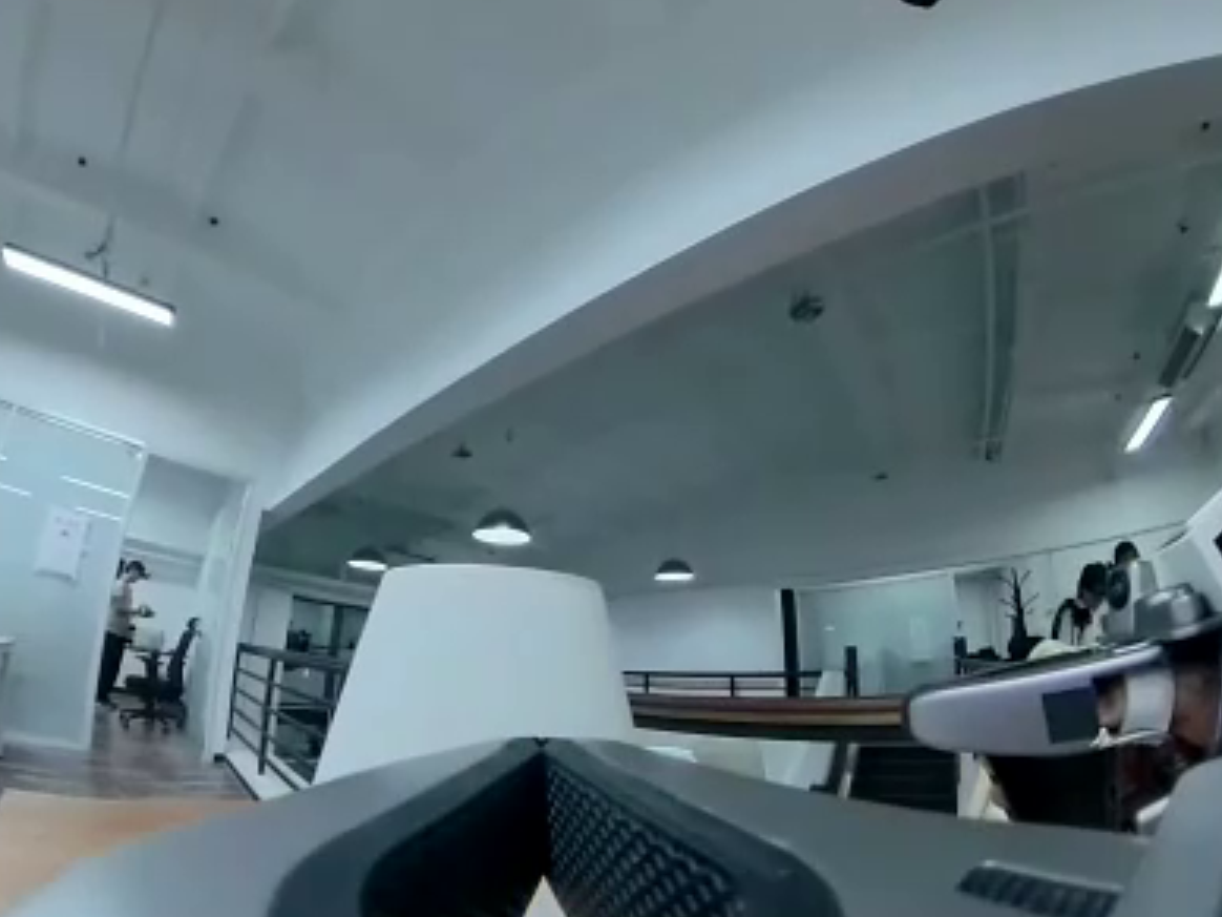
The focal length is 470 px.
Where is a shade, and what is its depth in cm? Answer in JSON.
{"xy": [470, 660], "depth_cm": 20.8}
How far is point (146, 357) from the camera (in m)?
3.012
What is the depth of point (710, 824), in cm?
6.4
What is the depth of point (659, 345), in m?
3.256
